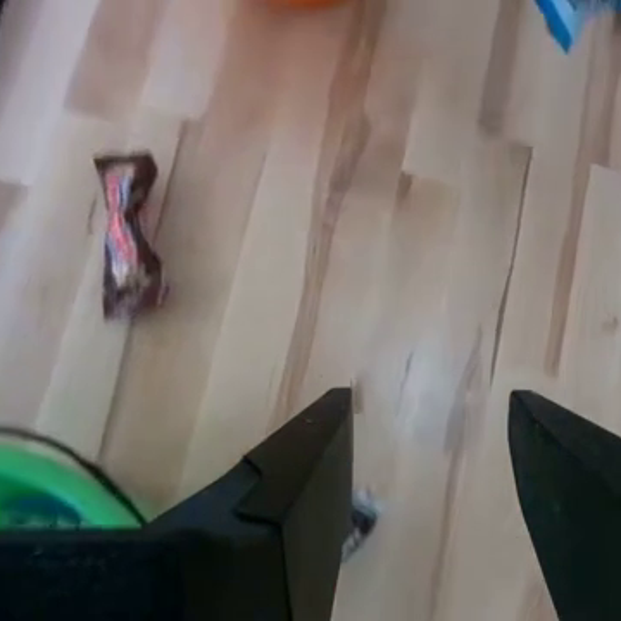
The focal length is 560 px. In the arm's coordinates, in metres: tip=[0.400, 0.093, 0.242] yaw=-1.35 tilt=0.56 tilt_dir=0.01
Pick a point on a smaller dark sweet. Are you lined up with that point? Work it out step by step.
Smaller dark sweet: at (133, 287)
Where the gripper would land: (350, 424)
Error right in the image ≈ -0.127 m
Error up in the image ≈ 0.078 m
Image right, in the arm's axes = (cos(yaw), sin(yaw)) = (cos(-1.35), sin(-1.35)) = (0.219, -0.976)
Image up, in the arm's axes = (-sin(yaw), cos(yaw)) = (0.976, 0.219)
Move = error right × image right + error up × image up = -0.127 × (0.219, -0.976) + 0.078 × (0.976, 0.219) = (0.048, 0.141) m
Goal = tip + move = (0.400, 0.093) + (0.048, 0.141) = (0.448, 0.234) m
Distance to move = √(0.048² + 0.141²) = 0.149 m
Lined up (within 0.02 m)? 0.149 ≥ 0.02, so no
